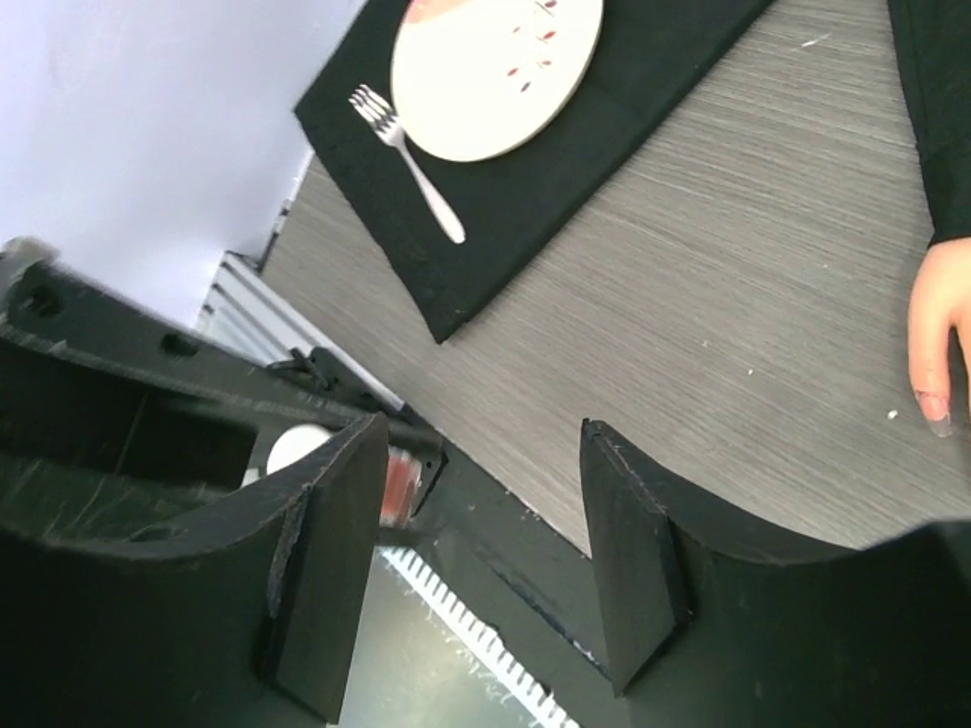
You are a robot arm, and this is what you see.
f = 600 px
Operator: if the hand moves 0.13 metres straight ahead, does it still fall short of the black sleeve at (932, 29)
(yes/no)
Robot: Yes
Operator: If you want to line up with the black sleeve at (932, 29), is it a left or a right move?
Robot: Right
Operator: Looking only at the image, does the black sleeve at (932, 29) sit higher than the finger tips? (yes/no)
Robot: Yes
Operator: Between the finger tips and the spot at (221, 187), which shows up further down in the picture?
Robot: The finger tips
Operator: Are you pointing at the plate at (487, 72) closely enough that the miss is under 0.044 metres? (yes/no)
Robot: No
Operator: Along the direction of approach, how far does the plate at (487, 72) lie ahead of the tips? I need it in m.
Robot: 0.425 metres
